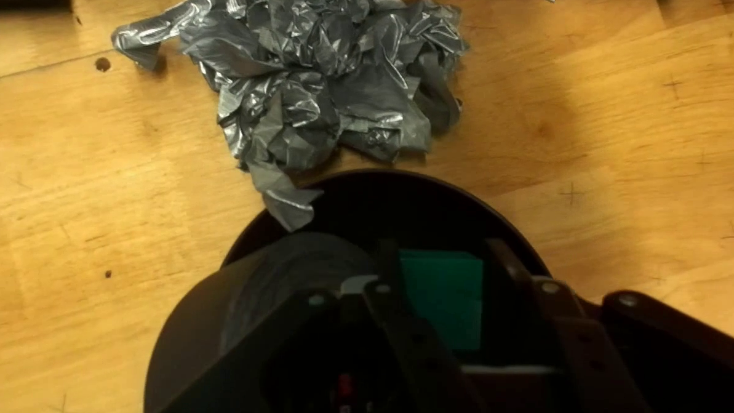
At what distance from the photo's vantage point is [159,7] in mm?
291

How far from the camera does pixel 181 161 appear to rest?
0.282 m

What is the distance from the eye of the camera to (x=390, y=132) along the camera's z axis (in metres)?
0.245

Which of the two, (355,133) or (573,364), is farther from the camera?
(355,133)

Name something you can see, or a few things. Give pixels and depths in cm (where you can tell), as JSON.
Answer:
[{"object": "tape", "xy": [195, 329]}, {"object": "block", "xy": [447, 292], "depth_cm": 14.7}]

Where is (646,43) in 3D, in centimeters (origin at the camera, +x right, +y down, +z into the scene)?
(18.3, -10.7, 29.9)

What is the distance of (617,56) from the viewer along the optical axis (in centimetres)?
29.8

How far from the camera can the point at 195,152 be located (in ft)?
0.928

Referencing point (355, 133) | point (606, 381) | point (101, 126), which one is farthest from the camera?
point (101, 126)

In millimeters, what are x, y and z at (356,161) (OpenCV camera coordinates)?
(-7, -28, 282)

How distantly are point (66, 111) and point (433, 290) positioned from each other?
266 millimetres

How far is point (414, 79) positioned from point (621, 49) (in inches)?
5.83

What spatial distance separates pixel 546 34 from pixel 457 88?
0.229ft

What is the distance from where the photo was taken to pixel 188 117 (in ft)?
0.934

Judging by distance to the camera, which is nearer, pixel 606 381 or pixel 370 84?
pixel 606 381

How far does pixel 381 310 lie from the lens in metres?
0.114

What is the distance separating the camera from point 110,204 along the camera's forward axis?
0.278m

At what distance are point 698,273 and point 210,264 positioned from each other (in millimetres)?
303
